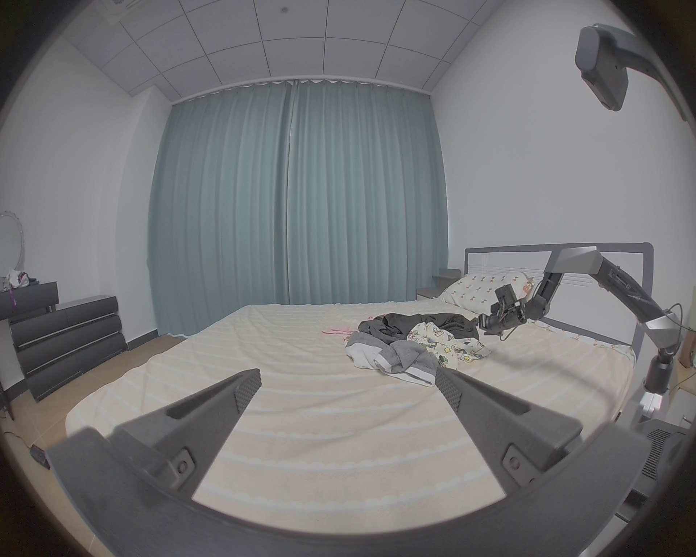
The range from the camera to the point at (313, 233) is 1.7 meters.
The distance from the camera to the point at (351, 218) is 1.7 meters.
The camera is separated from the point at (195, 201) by 1.5 meters.
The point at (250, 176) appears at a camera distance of 1.6 meters.
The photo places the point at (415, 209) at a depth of 1.8 meters.
